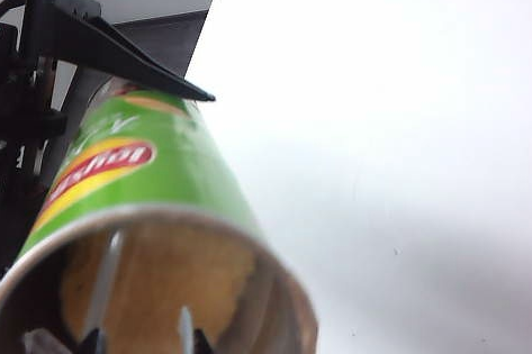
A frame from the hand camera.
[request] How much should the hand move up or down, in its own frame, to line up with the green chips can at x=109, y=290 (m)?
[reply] The up/down offset of the green chips can at x=109, y=290 from the tool axis, in the tool frame, is 0.022 m down.
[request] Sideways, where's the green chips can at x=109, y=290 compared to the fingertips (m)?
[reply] 0.013 m to the left, approximately.
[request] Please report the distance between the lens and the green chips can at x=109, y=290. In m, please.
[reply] The camera is 0.133 m from the green chips can at x=109, y=290.
